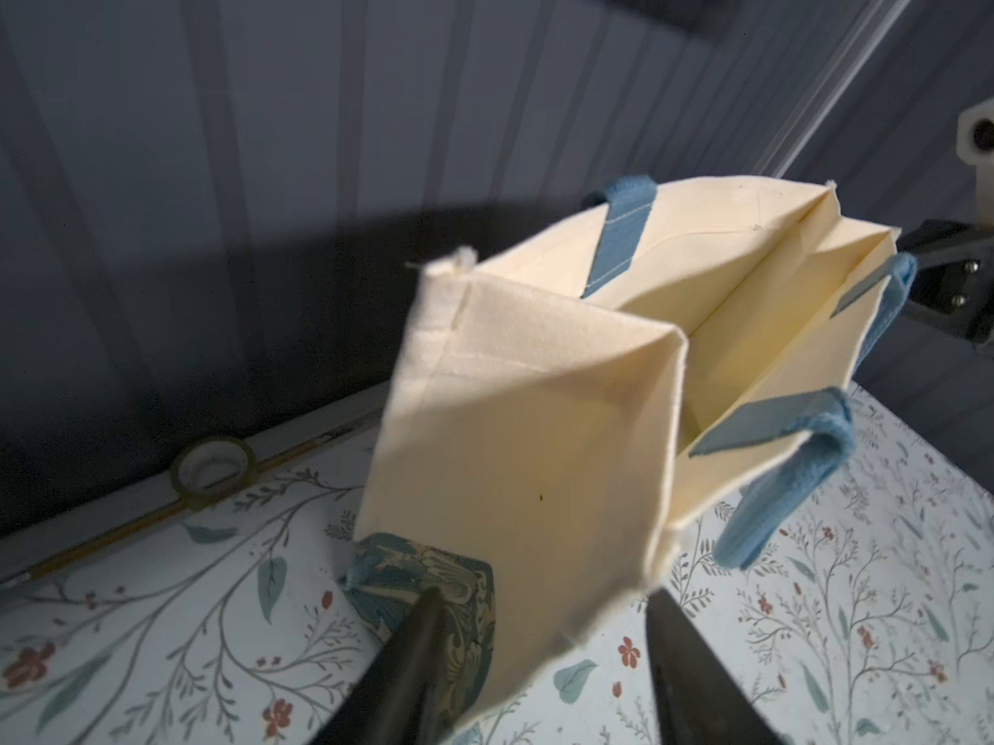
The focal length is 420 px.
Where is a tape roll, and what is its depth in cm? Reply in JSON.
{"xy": [215, 463], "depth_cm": 27.0}
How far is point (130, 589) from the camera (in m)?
0.22
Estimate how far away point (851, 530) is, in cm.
45.0
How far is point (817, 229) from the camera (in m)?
0.25
